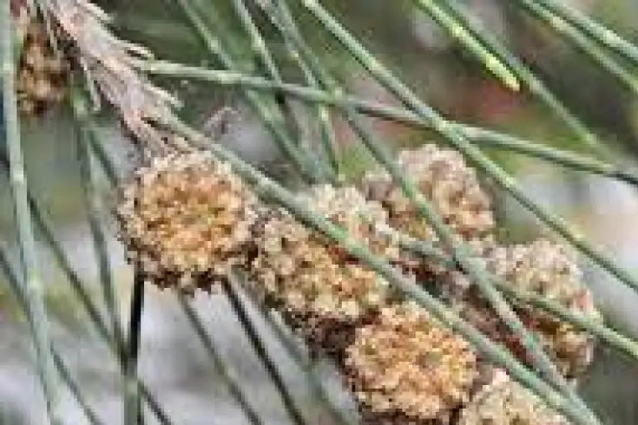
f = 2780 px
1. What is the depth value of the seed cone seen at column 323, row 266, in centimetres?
20.9 centimetres.
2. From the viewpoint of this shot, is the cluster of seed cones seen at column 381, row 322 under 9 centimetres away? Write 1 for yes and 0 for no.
0
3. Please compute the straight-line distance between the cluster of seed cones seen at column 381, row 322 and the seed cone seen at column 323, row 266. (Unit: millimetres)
My estimate is 6 millimetres.
